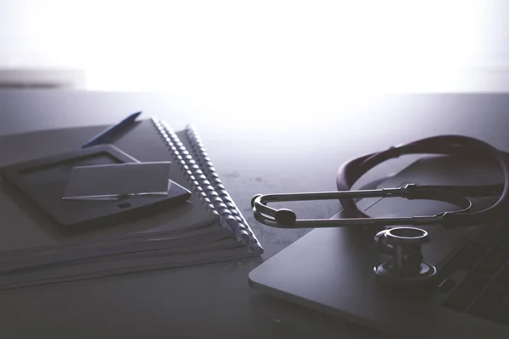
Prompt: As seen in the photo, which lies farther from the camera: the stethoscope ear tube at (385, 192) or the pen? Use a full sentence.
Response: Measured from the camera, the farther of the stethoscope ear tube at (385, 192) and the pen is the pen.

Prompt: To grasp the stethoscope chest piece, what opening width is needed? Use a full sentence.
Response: The stethoscope chest piece has a width of 4.3 centimetres.

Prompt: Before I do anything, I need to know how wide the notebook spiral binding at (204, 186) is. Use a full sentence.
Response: For the notebook spiral binding at (204, 186), the width is 1.4 centimetres.

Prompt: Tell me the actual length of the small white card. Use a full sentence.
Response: At its longest, the small white card measures roughly 8.5 centimetres.

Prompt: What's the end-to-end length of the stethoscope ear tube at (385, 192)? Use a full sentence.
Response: From one end to the other, the stethoscope ear tube at (385, 192) is roughly 15.6 centimetres.

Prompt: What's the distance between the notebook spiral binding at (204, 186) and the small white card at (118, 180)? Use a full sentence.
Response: The real-world distance between the notebook spiral binding at (204, 186) and the small white card at (118, 180) is approximately 7.3 centimetres.

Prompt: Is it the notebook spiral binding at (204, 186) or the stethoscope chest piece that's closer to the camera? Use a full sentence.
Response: From the camera's viewpoint, the closer of the notebook spiral binding at (204, 186) and the stethoscope chest piece is the stethoscope chest piece.

